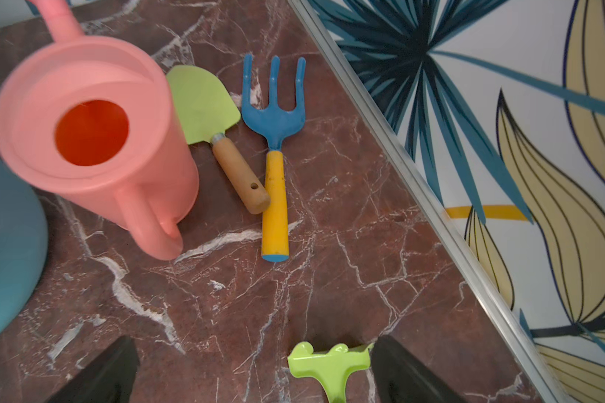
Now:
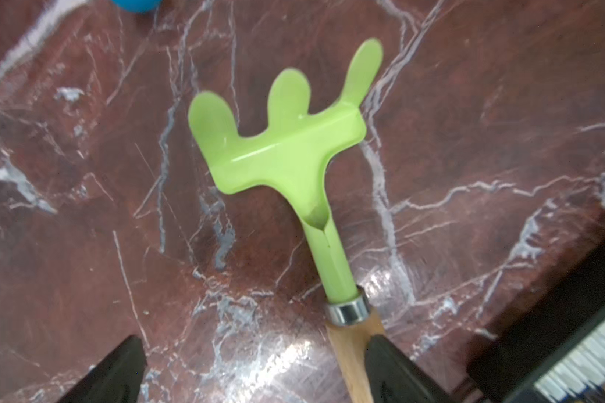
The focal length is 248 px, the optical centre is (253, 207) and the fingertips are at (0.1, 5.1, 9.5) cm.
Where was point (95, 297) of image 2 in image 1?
out of view
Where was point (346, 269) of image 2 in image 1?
out of view
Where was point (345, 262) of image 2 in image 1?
out of view
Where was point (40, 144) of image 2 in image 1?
[189, 308]
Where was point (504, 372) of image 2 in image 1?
out of view
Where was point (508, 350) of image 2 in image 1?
out of view
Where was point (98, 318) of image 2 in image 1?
out of view
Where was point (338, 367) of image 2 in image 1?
out of view
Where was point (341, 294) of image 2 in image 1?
out of view
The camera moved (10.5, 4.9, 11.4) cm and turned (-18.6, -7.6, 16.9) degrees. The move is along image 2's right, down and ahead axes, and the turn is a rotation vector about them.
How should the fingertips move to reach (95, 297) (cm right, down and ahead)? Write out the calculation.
In image 1: out of view, so can't triangulate
Depth by eye ≈ 13.5 cm
Right of the camera ≈ -8.6 cm
Down from the camera ≈ 4.6 cm
Offset = (right, down, depth) − fingertips = (-8.6, 4.6, 13.5) − (0.1, 5.1, 9.5) = (-8.7, -0.5, 4.0) cm
Between the fingers? no
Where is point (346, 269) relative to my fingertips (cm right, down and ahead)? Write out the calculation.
In image 1: out of view, so can't triangulate
Depth by eye ≈ 10.6 cm
Right of the camera ≈ 4.0 cm
Down from the camera ≈ 2.5 cm
Offset = (right, down, depth) − fingertips = (4.0, 2.5, 10.6) − (0.1, 5.1, 9.5) = (3.9, -2.6, 1.1) cm
Between the fingers? no
